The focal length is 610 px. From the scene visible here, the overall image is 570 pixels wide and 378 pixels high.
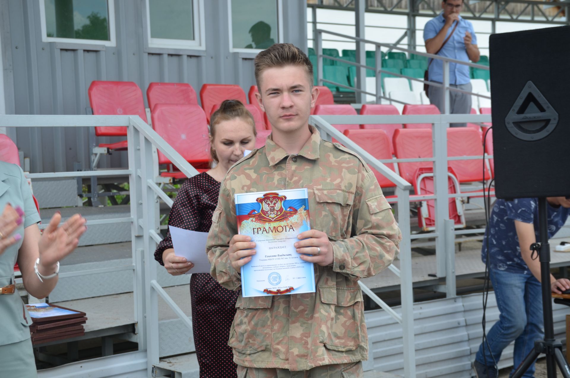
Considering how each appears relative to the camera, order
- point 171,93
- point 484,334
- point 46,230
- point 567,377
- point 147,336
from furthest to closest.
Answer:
1. point 171,93
2. point 484,334
3. point 147,336
4. point 567,377
5. point 46,230

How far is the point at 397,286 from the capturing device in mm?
4188

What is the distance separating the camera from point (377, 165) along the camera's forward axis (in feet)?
10.5

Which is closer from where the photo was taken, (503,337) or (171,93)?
(503,337)

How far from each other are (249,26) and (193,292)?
5.32 meters

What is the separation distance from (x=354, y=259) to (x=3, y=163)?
958mm

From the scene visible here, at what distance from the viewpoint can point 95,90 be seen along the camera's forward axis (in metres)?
5.48

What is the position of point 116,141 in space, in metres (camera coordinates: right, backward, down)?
(-1.75, -6.35, -0.49)

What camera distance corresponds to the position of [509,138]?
2732mm

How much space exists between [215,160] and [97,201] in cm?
307

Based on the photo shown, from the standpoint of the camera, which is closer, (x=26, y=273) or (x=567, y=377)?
(x=26, y=273)

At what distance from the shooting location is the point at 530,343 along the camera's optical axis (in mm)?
3840

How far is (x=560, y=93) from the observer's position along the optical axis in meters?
2.64

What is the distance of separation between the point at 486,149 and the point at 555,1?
54.4ft

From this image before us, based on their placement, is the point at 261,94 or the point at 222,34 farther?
the point at 222,34

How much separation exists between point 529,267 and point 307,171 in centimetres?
233

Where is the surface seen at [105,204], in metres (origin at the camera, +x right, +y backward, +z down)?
(-1.88, -6.40, 0.16)

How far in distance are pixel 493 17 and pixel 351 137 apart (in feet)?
54.2

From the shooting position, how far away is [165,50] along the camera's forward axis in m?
6.52

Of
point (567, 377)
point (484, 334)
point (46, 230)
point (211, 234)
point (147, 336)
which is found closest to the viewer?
point (46, 230)

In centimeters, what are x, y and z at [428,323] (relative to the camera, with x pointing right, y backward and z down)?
(97, -414, 91)

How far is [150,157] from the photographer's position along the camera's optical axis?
3.15 m

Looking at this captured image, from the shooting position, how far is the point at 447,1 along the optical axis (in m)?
6.47
